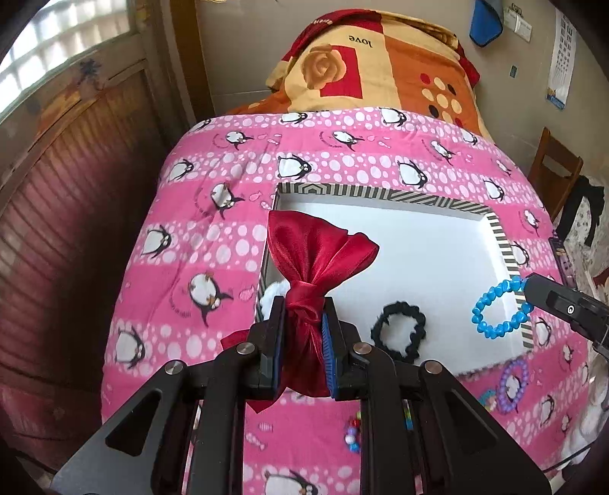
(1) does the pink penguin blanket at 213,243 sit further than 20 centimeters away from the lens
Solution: yes
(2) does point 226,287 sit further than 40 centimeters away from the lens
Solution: no
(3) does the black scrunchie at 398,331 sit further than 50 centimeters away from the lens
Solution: no
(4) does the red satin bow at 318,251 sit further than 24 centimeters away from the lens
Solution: no
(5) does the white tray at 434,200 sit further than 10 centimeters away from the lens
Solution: yes
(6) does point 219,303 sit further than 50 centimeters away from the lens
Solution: no
